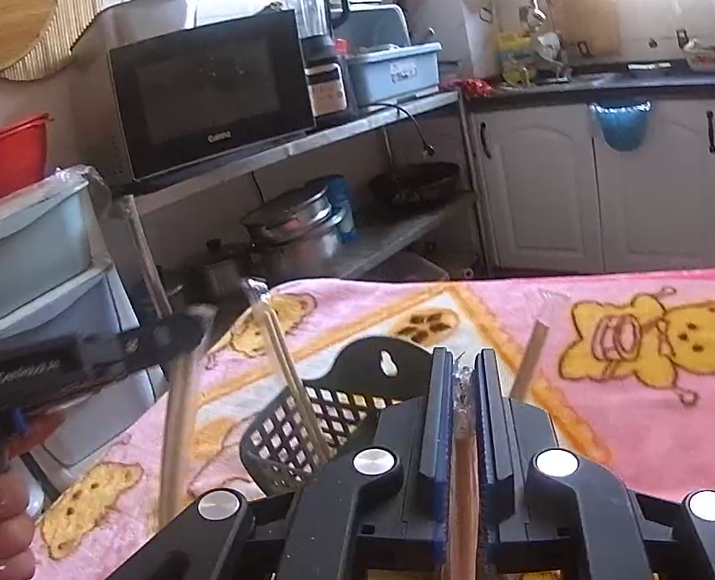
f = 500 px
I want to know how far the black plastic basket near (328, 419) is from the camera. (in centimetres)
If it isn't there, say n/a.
36
